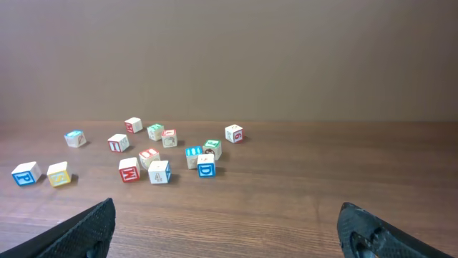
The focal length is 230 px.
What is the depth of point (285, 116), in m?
0.62
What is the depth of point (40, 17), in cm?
59.3
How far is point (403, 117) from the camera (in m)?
0.57
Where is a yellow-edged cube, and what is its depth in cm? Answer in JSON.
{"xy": [59, 175], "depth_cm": 42.0}
